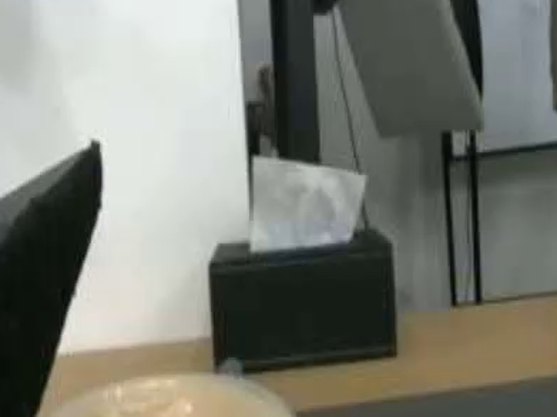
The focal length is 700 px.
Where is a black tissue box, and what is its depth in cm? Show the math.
Position in the image: (311, 305)
Edges: (211, 310), (393, 292)
Span in pixels = sqrt((393 - 211)**2 + (310 - 292)**2) = 183 px
Real span ~ 19.5 cm
Distance = focal length * real span / span in pixels = 700 * 19.5 / 183 = 74.6 cm
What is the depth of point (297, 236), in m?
0.779
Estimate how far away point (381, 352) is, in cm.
74.6
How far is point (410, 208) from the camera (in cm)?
308.3
